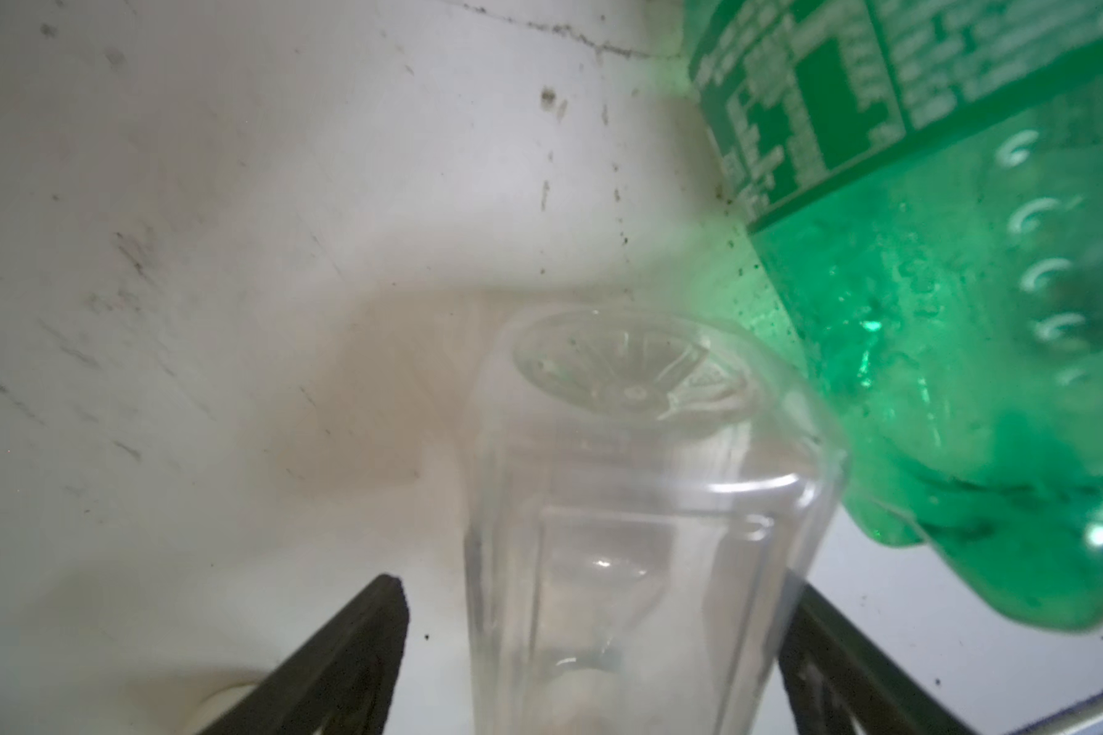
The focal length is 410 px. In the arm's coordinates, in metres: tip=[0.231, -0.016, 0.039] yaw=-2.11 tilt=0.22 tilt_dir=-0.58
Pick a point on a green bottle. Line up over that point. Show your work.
Green bottle: at (960, 315)
Going straight down, the gripper lands at: (586, 511)
Error right in the picture ~ 0.050 m
Error up in the picture ~ 0.065 m
Picture right, in the arm's axes = (cos(yaw), sin(yaw)) = (cos(-2.11), sin(-2.11)) = (-0.513, -0.858)
Picture up, in the arm's axes = (-sin(yaw), cos(yaw)) = (0.858, -0.513)
Move = error right * picture right + error up * picture up = 0.050 * (-0.513, -0.858) + 0.065 * (0.858, -0.513) = (0.030, -0.076) m
New position = tip + move = (0.231, -0.016) + (0.030, -0.076) = (0.261, -0.092) m
Length of the move = sqrt(0.030**2 + (-0.076)**2) = 0.082 m
Lined up already (within 0.02 m)? 0.082 >= 0.02, so no
